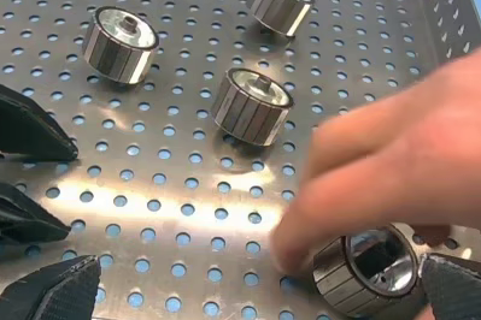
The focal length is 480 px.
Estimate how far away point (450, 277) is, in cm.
9.4
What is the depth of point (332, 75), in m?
0.277
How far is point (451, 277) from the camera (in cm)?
9.4
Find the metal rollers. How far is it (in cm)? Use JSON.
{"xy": [250, 102], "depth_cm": 21.6}
